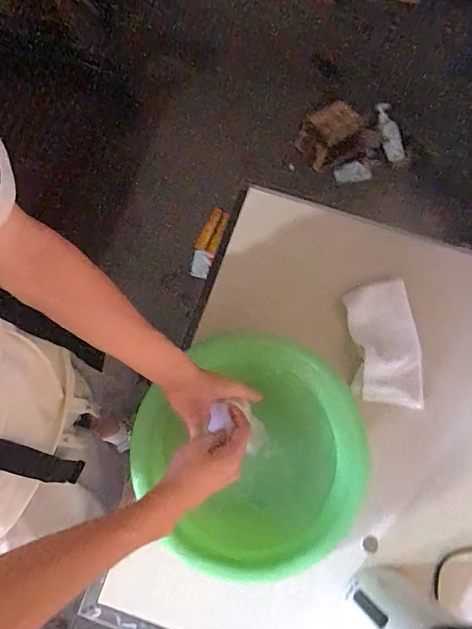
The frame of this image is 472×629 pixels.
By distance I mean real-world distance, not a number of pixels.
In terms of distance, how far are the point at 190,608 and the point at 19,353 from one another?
46.0 centimetres

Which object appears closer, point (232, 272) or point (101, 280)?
point (101, 280)

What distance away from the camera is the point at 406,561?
2.068ft

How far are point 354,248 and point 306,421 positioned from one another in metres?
0.310

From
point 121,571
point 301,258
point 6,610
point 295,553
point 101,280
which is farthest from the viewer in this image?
point 301,258

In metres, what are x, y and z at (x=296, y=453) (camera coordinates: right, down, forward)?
(0.092, 0.211, 0.636)

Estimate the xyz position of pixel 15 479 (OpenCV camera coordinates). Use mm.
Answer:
(-242, 181, 461)

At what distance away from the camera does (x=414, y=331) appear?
70.0 cm

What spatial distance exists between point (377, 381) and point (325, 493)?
20.3 centimetres

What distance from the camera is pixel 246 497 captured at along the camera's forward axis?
610 millimetres

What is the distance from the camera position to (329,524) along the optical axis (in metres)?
0.582

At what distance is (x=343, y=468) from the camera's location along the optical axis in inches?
24.23

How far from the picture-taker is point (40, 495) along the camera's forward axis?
0.506 m

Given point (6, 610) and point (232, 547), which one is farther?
point (232, 547)

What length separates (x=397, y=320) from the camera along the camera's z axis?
27.97 inches

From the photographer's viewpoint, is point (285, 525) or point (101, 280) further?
point (285, 525)

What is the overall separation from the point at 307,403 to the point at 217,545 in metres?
0.238

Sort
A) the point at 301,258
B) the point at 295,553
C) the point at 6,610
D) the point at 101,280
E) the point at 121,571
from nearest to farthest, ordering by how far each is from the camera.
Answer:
the point at 6,610 < the point at 101,280 < the point at 295,553 < the point at 121,571 < the point at 301,258

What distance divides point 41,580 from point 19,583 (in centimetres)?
1.7

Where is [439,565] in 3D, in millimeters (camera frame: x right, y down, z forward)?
(302, 372, 624)

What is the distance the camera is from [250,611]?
0.623 metres

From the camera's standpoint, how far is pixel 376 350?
0.706 meters

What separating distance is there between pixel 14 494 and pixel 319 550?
1.275ft
